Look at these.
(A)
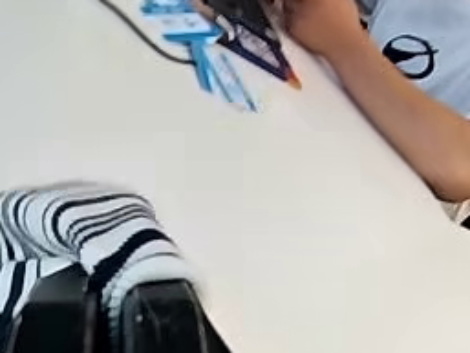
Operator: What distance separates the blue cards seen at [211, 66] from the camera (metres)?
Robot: 0.586 m
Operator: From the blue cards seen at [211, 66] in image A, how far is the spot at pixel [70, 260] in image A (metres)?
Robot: 0.511 m
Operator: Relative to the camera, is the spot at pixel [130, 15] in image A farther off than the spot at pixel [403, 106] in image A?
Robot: no
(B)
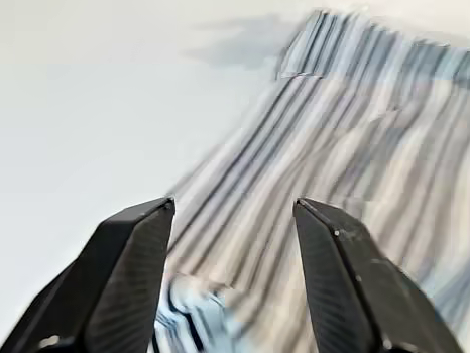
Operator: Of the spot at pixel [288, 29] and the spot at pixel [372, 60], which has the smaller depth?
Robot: the spot at pixel [372, 60]
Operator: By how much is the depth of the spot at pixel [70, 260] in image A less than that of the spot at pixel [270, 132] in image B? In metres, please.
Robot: 0.139 m
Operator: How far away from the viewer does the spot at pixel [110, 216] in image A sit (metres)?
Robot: 0.099 m
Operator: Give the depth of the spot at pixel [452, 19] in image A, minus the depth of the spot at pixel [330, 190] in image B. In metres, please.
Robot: 0.818 m
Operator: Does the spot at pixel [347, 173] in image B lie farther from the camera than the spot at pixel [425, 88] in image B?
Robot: no
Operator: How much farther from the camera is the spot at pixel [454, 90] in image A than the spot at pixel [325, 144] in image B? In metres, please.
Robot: 0.737 m
